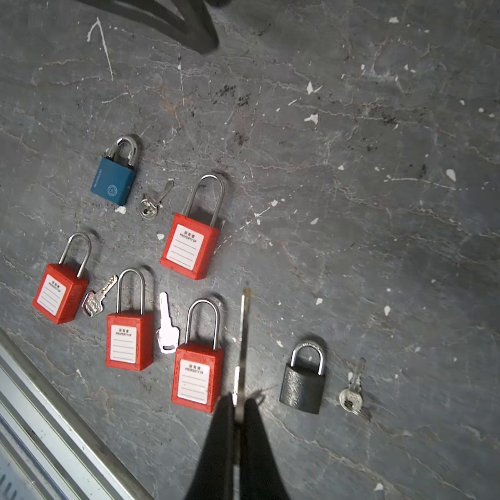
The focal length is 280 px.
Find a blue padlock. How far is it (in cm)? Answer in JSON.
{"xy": [116, 172], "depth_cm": 27.1}
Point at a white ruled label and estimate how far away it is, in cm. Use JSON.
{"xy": [186, 243], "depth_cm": 24.5}
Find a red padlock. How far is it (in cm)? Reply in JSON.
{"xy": [61, 292], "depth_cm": 27.8}
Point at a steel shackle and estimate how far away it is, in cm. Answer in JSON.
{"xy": [75, 235], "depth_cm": 28.7}
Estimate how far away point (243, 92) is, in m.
0.254
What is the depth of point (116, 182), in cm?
27.2
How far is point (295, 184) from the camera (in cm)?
23.9
